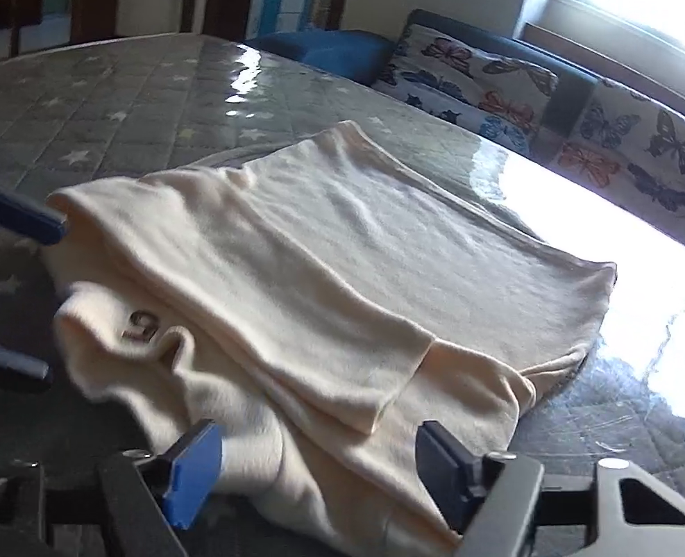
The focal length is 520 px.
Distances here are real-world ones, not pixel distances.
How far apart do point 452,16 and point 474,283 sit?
1.981 metres

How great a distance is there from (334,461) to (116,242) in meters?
0.150

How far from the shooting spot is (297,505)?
0.167m

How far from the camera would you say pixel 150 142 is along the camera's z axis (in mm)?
408

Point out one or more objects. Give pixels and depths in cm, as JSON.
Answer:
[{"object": "shiny cover", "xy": [631, 256], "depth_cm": 45.5}, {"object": "mattress", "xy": [124, 103], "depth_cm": 47.2}, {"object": "garment", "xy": [332, 284], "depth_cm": 27.1}]

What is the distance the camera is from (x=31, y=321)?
0.220 meters

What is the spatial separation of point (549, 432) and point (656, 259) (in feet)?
1.104

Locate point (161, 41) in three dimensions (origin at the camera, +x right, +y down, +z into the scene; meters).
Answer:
(-0.285, -0.385, 0.732)

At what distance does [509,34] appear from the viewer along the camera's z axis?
1859 millimetres

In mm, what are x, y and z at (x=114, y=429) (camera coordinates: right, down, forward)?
(-91, 60, 186)

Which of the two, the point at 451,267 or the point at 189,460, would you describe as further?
the point at 451,267

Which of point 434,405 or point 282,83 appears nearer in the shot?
point 434,405

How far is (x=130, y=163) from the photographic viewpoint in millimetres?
371

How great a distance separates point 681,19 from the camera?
194.4 centimetres

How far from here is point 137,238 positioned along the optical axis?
24.8cm

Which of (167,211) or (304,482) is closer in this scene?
(304,482)

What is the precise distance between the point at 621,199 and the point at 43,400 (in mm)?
1786

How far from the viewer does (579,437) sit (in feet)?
0.786
